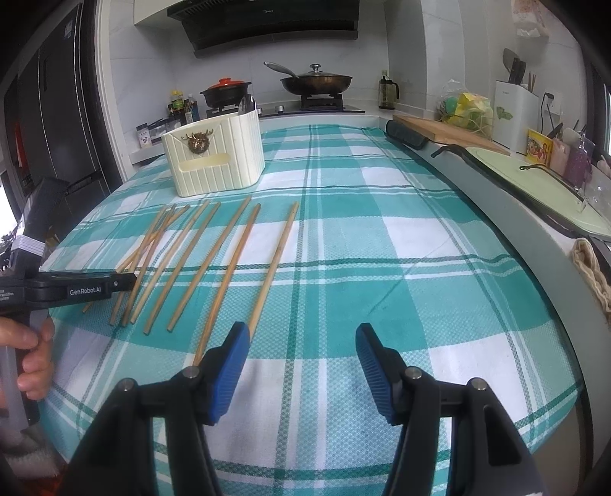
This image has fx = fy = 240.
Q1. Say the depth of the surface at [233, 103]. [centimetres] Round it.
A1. 85 centimetres

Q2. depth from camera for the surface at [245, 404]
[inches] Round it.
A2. 5 inches

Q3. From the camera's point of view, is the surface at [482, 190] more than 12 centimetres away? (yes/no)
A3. Yes

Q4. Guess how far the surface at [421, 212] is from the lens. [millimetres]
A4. 272 millimetres

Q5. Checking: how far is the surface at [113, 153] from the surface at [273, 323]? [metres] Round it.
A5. 1.02 metres

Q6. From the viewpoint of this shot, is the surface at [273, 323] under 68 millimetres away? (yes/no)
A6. No

